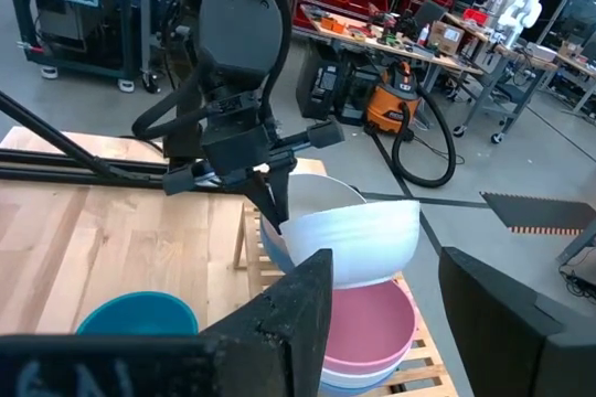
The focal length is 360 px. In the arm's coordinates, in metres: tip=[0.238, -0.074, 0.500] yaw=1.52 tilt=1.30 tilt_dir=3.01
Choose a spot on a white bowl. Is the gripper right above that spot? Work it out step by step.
White bowl: pixel (344, 381)
Where the gripper would land: below the image
Gap right in the image ≈ 0.065 m
Gap up in the image ≈ 0.094 m
Image right, in the arm's axes = (cos(yaw), sin(yaw)) = (cos(1.52), sin(1.52)) = (0.051, 0.999)
Image up, in the arm's axes = (-sin(yaw), cos(yaw)) = (-0.999, 0.051)
Move = gap right * image right + gap up * image up = 0.065 * (0.051, 0.999) + 0.094 * (-0.999, 0.051) = (-0.091, 0.070) m
Target = tip + move = (0.238, -0.074) + (-0.091, 0.070) = (0.147, -0.004) m
Distance to move = sqrt((-0.091)^2 + 0.070^2) = 0.115 m
Lined up (within 0.02 m)? 0.115 >= 0.02, so no
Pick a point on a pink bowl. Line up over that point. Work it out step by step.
Pink bowl: pixel (372, 329)
Where the gripper would land: below the image
Gap right in the image ≈ 0.099 m
Gap up in the image ≈ 0.161 m
Image right, in the arm's axes = (cos(yaw), sin(yaw)) = (cos(1.52), sin(1.52)) = (0.051, 0.999)
Image up, in the arm's axes = (-sin(yaw), cos(yaw)) = (-0.999, 0.051)
Move = gap right * image right + gap up * image up = 0.099 * (0.051, 0.999) + 0.161 * (-0.999, 0.051) = (-0.156, 0.107) m
Target = tip + move = (0.238, -0.074) + (-0.156, 0.107) = (0.082, 0.033) m
Distance to move = sqrt((-0.156)^2 + 0.107^2) = 0.189 m
Lined up already (within 0.02 m)? 0.189 >= 0.02, so no
